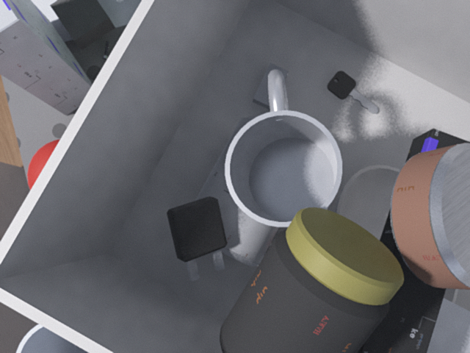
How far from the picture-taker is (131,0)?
1.574 ft

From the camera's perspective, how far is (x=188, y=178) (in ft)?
1.503

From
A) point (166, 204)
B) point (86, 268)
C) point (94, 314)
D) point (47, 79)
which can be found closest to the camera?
point (94, 314)

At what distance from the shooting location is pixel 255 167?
379 mm

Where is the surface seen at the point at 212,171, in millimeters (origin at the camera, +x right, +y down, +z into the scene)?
(-19, -4, 409)

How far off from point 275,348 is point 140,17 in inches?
7.21

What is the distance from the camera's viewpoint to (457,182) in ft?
0.883

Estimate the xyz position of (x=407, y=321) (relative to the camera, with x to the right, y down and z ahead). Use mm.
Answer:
(113, 94, 317)

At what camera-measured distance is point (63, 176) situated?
255 millimetres

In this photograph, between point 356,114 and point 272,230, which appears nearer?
point 272,230

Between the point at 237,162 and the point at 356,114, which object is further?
the point at 356,114

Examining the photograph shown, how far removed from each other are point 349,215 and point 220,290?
13.6cm

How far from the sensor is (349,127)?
1.517ft

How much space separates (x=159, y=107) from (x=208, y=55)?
0.293 feet

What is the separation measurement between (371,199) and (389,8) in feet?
0.528

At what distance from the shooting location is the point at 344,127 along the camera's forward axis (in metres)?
0.463

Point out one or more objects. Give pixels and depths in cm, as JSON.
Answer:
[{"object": "jar", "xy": [314, 290], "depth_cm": 23.7}, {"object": "mug", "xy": [282, 162], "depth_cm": 37.6}]

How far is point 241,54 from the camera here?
46.9 centimetres
